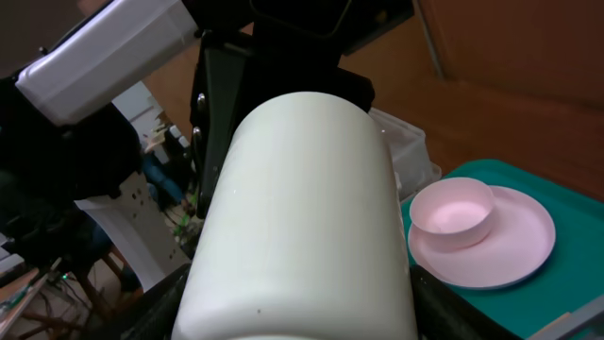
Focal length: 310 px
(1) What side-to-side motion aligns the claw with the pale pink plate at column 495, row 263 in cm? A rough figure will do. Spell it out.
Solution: Right twenty-six centimetres
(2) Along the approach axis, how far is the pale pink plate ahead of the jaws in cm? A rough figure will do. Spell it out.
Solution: Twenty-four centimetres
